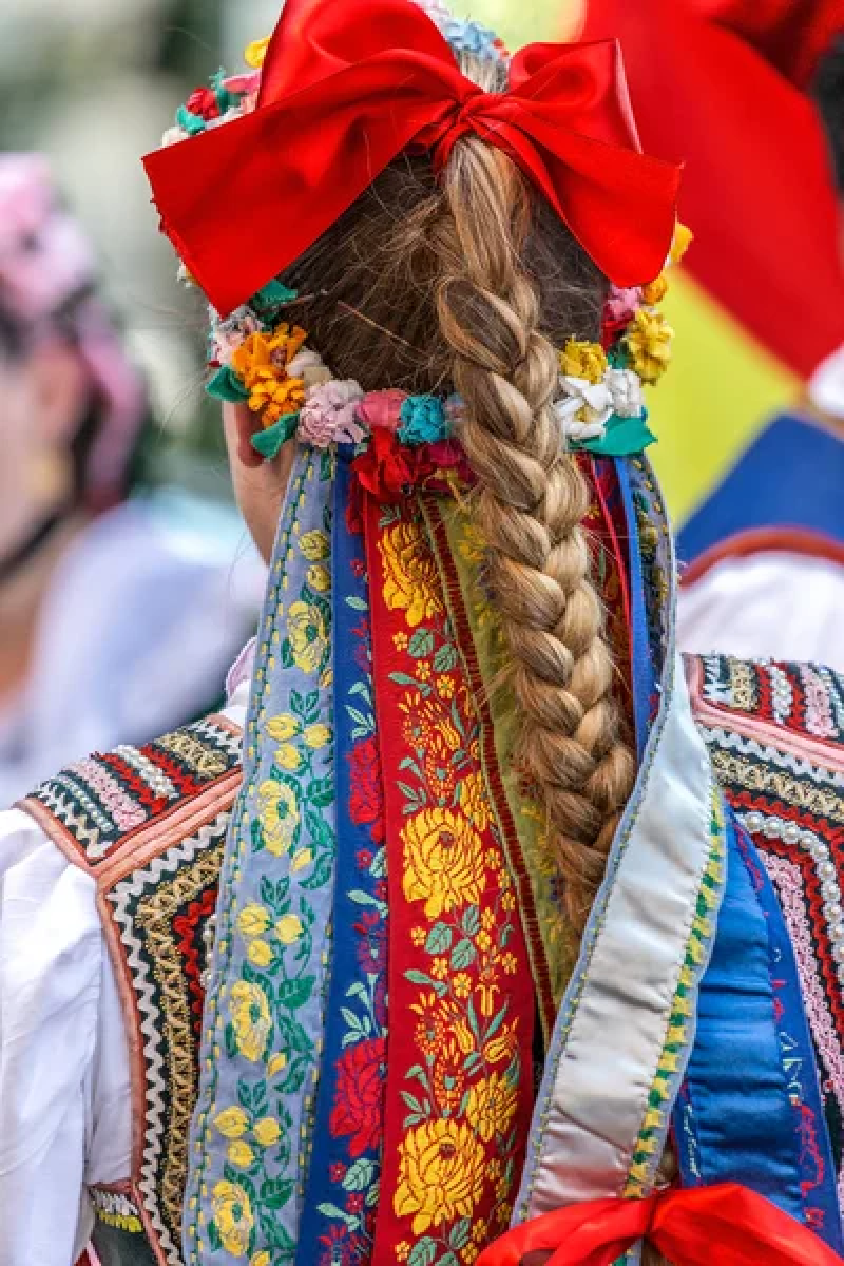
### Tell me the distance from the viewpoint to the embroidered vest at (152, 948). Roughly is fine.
0.88 meters.

